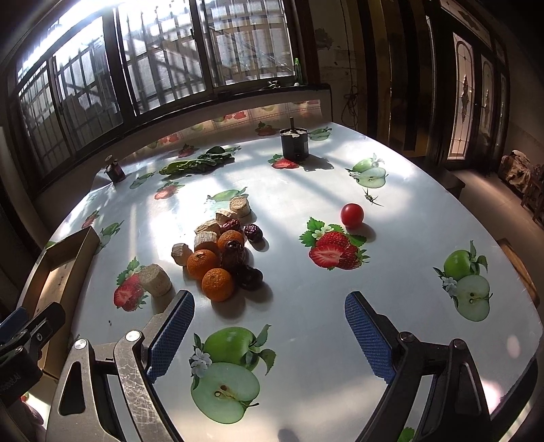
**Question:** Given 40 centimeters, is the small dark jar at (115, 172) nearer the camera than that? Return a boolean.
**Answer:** False

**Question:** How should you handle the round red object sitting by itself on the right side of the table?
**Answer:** Grip it gently from both sides so you don't squash it or send it rolling.

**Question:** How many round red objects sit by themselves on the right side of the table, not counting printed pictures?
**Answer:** There is one.

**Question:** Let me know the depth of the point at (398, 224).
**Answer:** Approximately 23.7 centimeters.

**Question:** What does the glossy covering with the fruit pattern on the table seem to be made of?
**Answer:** Plastic or vinyl

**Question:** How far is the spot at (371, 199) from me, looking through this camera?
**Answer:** It's about 28.3 centimeters away.

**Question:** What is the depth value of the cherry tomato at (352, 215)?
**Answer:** Close to 23.4 centimeters.

